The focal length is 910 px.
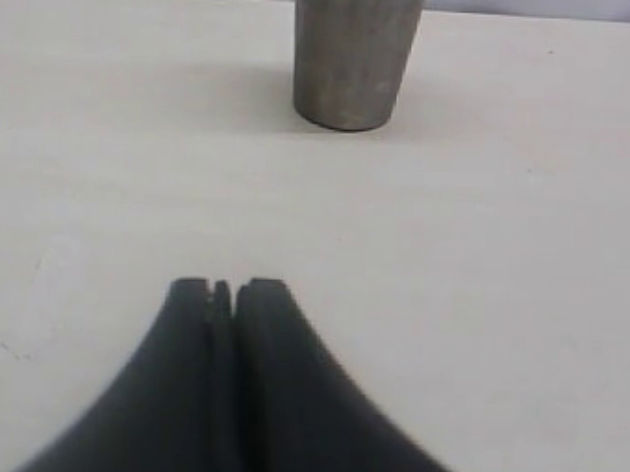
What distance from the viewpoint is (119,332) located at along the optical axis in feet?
1.25

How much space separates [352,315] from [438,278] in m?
0.05

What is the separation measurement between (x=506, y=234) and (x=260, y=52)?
0.726ft

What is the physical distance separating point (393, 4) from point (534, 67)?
183 millimetres

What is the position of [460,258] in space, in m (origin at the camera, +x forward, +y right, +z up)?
(0.446, 0.069, -0.010)

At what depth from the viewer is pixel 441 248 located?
0.45m

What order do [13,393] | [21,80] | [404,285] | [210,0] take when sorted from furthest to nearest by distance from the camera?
[210,0] > [21,80] > [404,285] > [13,393]

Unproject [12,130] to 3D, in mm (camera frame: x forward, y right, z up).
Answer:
(491, -167, 58)

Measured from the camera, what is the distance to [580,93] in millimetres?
596

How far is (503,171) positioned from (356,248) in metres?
0.12

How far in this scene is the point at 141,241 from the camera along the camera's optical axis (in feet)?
1.40

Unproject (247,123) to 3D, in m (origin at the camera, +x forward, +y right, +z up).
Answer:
(0.523, -0.039, 0.065)

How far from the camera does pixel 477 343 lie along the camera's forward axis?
40.1cm

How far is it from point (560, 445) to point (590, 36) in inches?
15.49

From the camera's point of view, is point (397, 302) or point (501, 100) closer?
point (397, 302)

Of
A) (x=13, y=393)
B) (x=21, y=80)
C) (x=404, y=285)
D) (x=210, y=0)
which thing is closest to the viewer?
(x=13, y=393)

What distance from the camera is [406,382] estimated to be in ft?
1.24

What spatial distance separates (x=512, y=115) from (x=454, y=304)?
0.19m

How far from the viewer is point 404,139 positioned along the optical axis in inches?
20.74

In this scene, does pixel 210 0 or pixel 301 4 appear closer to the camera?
pixel 301 4

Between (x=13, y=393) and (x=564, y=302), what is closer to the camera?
(x=13, y=393)

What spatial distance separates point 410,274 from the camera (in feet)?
1.42

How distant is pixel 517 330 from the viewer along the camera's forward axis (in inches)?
16.15
